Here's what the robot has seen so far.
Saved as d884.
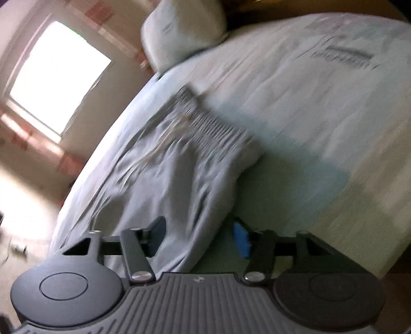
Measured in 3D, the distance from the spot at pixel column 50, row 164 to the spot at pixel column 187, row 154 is 305.3 cm.
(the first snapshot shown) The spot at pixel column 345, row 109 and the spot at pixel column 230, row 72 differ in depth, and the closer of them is the spot at pixel column 345, row 109.
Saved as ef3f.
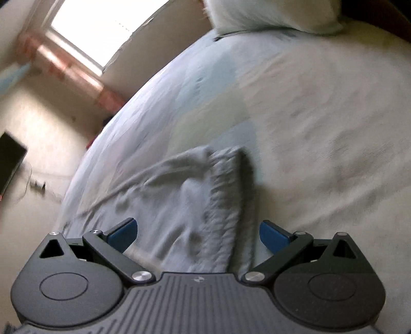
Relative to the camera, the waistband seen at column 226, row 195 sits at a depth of 17.4 cm.
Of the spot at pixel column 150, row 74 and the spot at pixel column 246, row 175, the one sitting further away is the spot at pixel column 150, row 74.
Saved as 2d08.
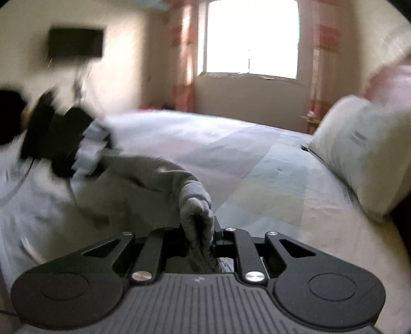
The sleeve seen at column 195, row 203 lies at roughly 9.8 cm from the camera.
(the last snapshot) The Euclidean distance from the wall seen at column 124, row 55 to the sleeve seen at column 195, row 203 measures 272.4 cm.
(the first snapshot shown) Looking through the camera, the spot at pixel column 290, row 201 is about 12.6 cm away.
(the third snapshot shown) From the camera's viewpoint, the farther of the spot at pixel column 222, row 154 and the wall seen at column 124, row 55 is the wall seen at column 124, row 55.
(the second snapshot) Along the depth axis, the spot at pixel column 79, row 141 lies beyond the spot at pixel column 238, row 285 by 222.8 cm.
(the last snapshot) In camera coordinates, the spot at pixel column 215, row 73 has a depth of 236.4 cm.
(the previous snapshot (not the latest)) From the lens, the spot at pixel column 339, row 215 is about 10.7 cm away.
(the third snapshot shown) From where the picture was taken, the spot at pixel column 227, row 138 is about 88.7 cm away.
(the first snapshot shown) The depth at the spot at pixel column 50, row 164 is 222.5 cm.
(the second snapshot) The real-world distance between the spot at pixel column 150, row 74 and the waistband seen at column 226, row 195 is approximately 238.3 cm.
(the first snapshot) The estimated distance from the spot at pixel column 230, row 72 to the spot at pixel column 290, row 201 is 25.8 cm.
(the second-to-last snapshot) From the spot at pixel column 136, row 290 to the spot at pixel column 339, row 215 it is 13.3 cm.
